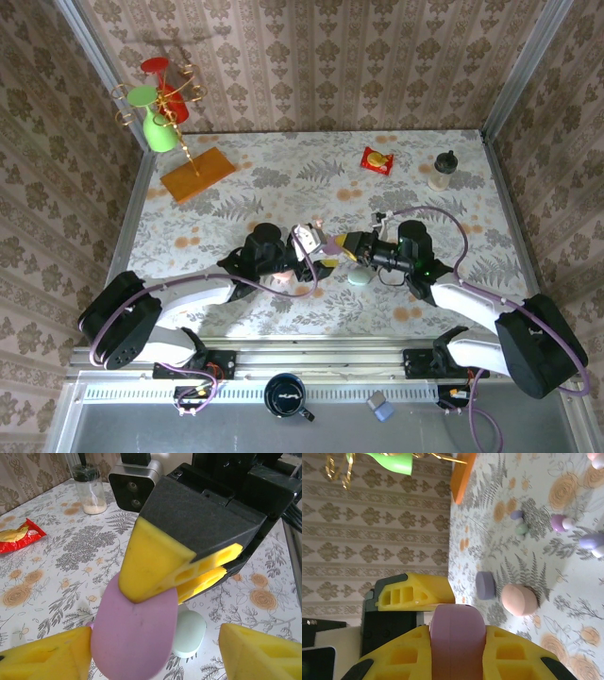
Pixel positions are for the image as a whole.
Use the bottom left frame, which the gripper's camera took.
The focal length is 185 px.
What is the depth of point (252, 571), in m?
0.330
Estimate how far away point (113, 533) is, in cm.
42.4
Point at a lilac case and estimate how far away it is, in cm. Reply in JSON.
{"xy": [132, 637], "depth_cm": 8.5}
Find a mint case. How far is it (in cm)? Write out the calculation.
Pixel: (190, 633)
Edges: (185, 658), (194, 611)
Span in the image = sqrt((194 - 185)**2 + (658 - 611)**2) = 48 px
Actual span ~ 5.8 cm
Depth = focal length * actual span / span in the image = 185 * 5.8 / 48 = 22.4 cm
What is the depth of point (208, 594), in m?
0.297
